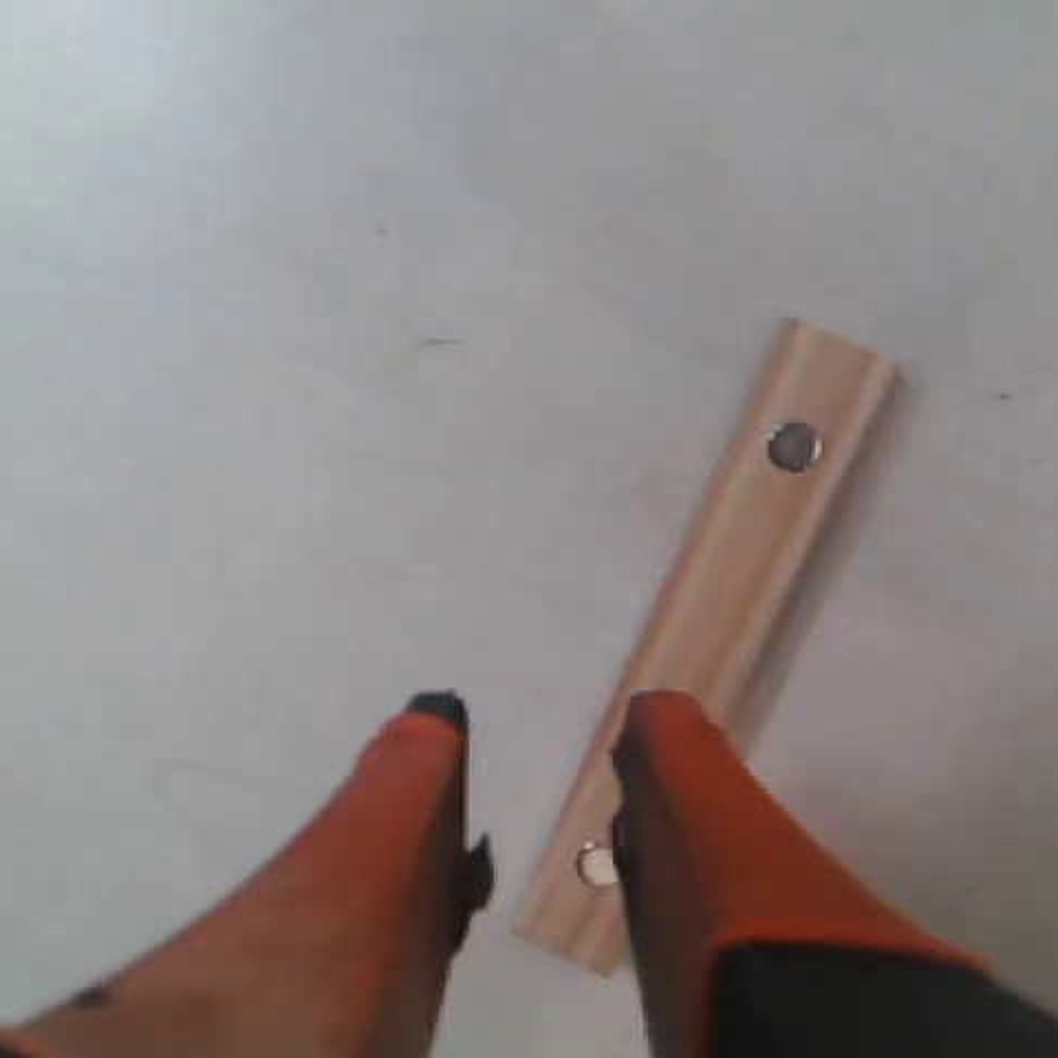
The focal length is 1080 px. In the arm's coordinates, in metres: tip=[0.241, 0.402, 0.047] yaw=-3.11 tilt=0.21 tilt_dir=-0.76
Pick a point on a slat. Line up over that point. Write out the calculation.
Slat: at (732, 574)
Going straight down, the gripper lands at: (600, 613)
Gap right in the image ~ 0.020 m
Gap up in the image ~ 0.008 m
Image right, in the arm's axes = (cos(yaw), sin(yaw)) = (cos(-3.11), sin(-3.11)) = (-1.000, -0.032)
Image up, in the arm's axes = (-sin(yaw), cos(yaw)) = (0.032, -1.000)
Move = gap right * image right + gap up * image up = 0.020 * (-1.000, -0.032) + 0.008 * (0.032, -1.000) = (-0.020, -0.009) m
Target = tip + move = (0.241, 0.402) + (-0.020, -0.009) = (0.221, 0.393) m
Length of the move = sqrt((-0.020)**2 + (-0.009)**2) = 0.022 m
Lined up to begin with (within 0.02 m)? 0.022 >= 0.02, so no
